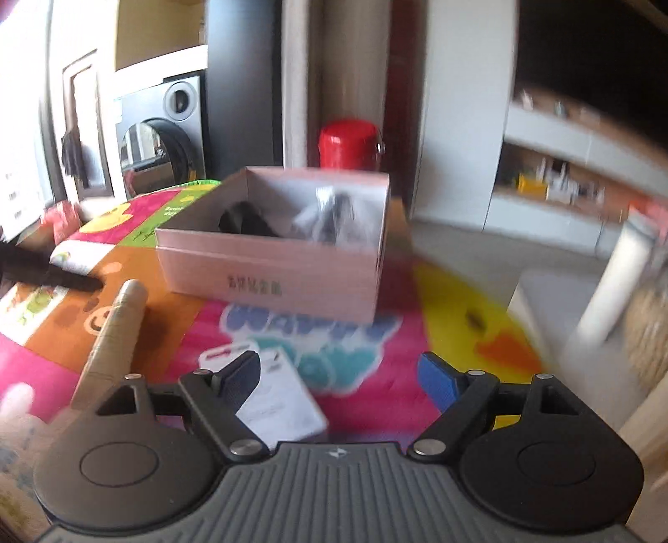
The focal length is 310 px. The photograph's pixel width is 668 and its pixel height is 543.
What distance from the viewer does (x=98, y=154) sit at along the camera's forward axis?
4.329ft

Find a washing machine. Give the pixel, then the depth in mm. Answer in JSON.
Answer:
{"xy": [163, 130], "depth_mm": 1077}

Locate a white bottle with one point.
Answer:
(614, 284)

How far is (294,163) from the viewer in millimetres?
1197

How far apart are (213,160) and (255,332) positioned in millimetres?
1270

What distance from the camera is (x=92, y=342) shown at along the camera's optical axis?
0.207 metres

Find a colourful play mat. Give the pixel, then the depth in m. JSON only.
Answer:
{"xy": [355, 351], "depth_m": 0.226}

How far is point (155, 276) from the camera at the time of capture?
0.293 metres

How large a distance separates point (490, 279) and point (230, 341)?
1311 millimetres

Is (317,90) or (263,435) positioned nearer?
(263,435)

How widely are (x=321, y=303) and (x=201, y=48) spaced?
1367mm

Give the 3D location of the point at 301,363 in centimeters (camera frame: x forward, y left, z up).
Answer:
(21.5, 2.8, -5.8)

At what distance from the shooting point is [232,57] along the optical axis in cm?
95.7

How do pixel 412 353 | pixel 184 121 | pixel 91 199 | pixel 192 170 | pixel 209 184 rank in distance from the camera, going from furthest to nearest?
pixel 91 199, pixel 192 170, pixel 184 121, pixel 209 184, pixel 412 353

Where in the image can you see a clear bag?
[334,217]

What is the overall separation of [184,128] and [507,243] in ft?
5.727

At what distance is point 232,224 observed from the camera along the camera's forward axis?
30.7 cm

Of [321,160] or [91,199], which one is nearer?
[321,160]

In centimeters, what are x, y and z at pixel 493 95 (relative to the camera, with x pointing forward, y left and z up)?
(122.4, -77.3, 93.5)

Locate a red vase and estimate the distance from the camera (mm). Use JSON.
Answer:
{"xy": [349, 144], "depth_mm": 1083}

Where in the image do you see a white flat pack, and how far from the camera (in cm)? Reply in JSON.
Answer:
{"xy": [276, 397], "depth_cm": 16.3}

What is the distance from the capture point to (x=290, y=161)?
3.920 feet

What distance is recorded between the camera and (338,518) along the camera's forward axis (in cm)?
3.9
